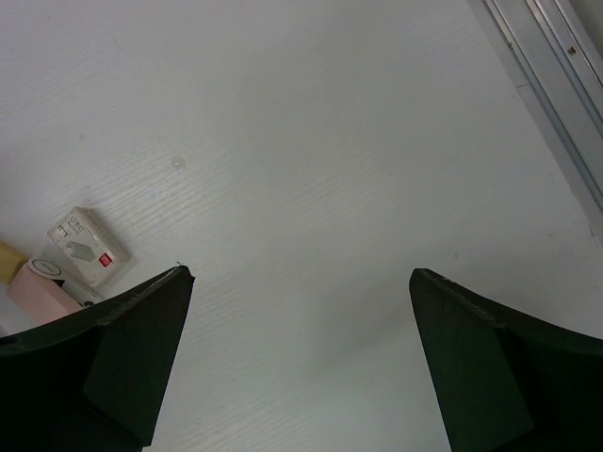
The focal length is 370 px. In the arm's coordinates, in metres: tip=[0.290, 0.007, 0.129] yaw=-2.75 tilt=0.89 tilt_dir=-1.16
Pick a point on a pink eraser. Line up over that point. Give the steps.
Pink eraser: pixel (36, 294)
Where the gripper would land: (304, 257)
Error right in the picture ≈ -0.185 m
Error up in the picture ≈ -0.023 m
Picture right, in the arm's axes = (cos(yaw), sin(yaw)) = (cos(-2.75), sin(-2.75)) = (-0.924, -0.382)
Picture up, in the arm's axes = (-sin(yaw), cos(yaw)) = (0.382, -0.924)
Move = error right * picture right + error up * picture up = -0.185 * (-0.924, -0.382) + (-0.023) * (0.382, -0.924) = (0.162, 0.092) m
New position = tip + move = (0.290, 0.007) + (0.162, 0.092) = (0.452, 0.099) m
Distance to move = sqrt(0.162^2 + 0.092^2) = 0.186 m
Lined up before moving (within 0.02 m)? 0.186 >= 0.02, so no
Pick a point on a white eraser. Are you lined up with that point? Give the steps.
White eraser: pixel (82, 239)
Where the gripper would land: (304, 257)
Error right in the picture ≈ -0.163 m
Error up in the picture ≈ 0.014 m
Picture right, in the arm's axes = (cos(yaw), sin(yaw)) = (cos(-2.75), sin(-2.75)) = (-0.924, -0.382)
Picture up, in the arm's axes = (-sin(yaw), cos(yaw)) = (0.382, -0.924)
Move = error right * picture right + error up * picture up = -0.163 * (-0.924, -0.382) + 0.014 * (0.382, -0.924) = (0.156, 0.049) m
New position = tip + move = (0.290, 0.007) + (0.156, 0.049) = (0.446, 0.056) m
Distance to move = sqrt(0.156^2 + 0.049^2) = 0.164 m
Lined up (within 0.02 m)? 0.164 >= 0.02, so no
